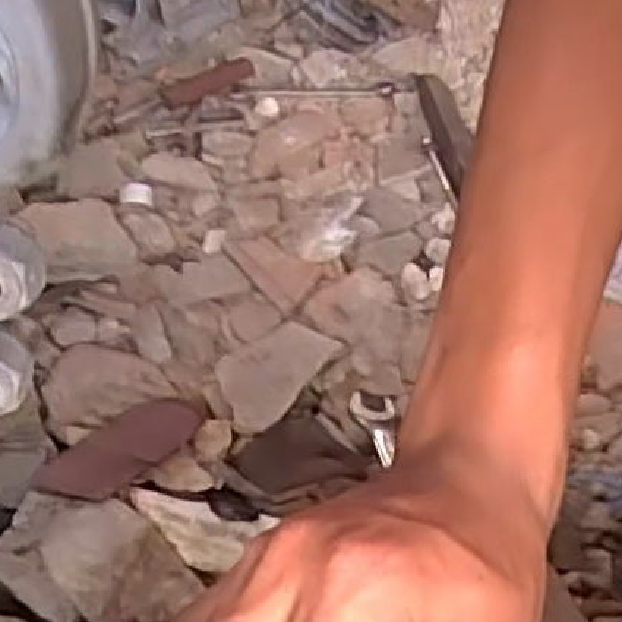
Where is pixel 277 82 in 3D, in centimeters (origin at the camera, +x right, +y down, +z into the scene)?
(-3.1, -21.5, 94.9)

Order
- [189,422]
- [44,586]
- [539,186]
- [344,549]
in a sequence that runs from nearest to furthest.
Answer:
[344,549], [539,186], [44,586], [189,422]

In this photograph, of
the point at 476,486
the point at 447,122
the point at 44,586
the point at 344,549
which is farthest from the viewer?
the point at 447,122

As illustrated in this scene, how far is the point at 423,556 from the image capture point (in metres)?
0.259

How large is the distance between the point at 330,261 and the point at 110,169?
18.5 cm

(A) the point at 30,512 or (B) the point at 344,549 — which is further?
(A) the point at 30,512

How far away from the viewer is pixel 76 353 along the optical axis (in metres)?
0.717

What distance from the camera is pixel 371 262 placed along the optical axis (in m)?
0.765

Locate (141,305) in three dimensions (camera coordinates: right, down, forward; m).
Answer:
(-0.121, -0.005, 0.742)

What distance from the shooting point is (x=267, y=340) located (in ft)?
2.385

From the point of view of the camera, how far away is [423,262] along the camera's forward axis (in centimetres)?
76.8

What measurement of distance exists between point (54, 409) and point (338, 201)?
268 millimetres

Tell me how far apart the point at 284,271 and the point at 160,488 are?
8.55 inches

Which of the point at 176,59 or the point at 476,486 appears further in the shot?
the point at 176,59

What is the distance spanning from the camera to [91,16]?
1.561ft

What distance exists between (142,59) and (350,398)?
1.377ft

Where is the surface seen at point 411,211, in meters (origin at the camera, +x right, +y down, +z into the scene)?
(0.082, -0.081, 0.810)

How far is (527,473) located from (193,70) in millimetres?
721

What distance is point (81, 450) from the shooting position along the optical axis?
25.04 inches

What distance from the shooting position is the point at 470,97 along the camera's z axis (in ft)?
2.990

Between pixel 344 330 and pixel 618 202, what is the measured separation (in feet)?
1.324

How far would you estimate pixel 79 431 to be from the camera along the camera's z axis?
0.671 meters

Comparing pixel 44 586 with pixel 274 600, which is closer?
pixel 274 600
